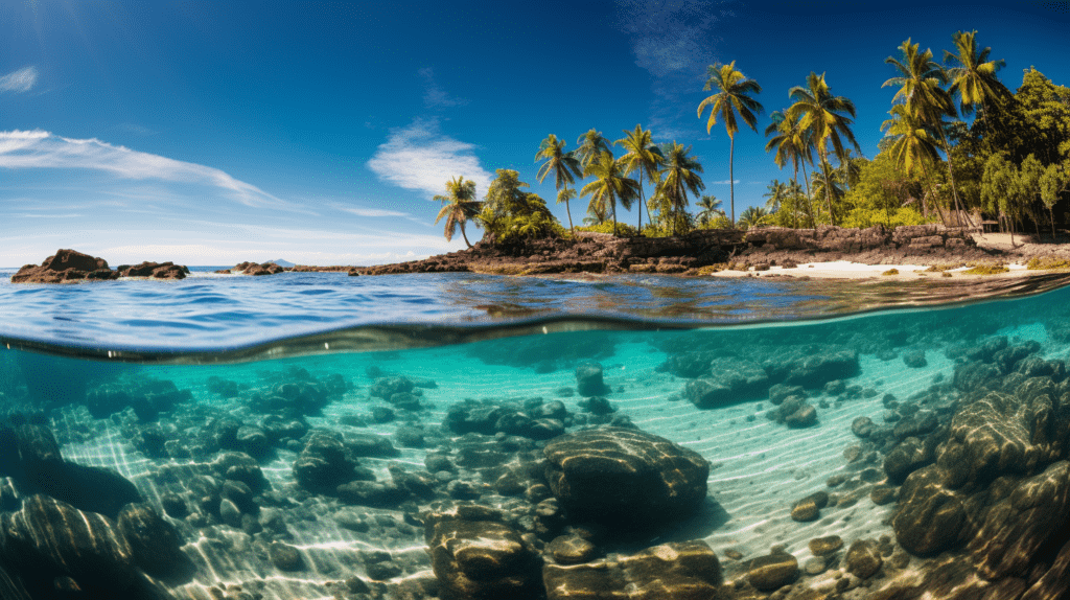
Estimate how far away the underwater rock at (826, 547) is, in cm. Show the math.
Edge pixels: (809, 549), (843, 542)
Actual size ≈ 33.6 cm
Size in the image = sqrt((843 - 809)^2 + (549 - 542)^2) = 35 px
Focal length ≈ 440 px
Distance = focal length * actual size / size in the image = 440 * 33.6 / 35 = 422.4 cm
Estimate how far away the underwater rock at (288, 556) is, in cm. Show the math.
Edge pixels: (270, 556), (302, 556)
Actual size ≈ 29.7 cm
Size in the image = 302 - 270 = 32 px
Distance = focal length * actual size / size in the image = 440 * 29.7 / 32 = 408.4 cm
